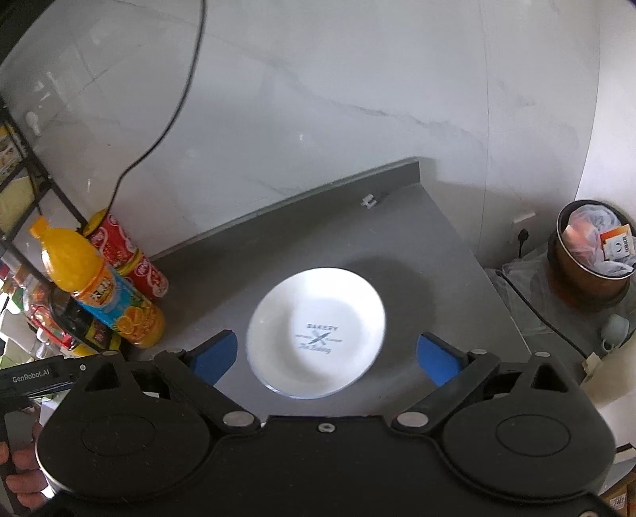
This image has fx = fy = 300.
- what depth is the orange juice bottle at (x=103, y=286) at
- approx. 33.3 cm
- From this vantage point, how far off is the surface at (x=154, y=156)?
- approx. 37.5 cm
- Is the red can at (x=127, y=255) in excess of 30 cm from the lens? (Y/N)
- Y
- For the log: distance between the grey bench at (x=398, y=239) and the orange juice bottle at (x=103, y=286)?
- approx. 44.6 cm
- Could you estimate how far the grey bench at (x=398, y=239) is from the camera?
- approx. 43.6 cm
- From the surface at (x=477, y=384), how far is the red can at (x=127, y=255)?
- approx. 53.7 cm
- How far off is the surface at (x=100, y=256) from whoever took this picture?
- approx. 33.8 cm
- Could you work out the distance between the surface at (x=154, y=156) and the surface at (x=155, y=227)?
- approx. 14.5 cm
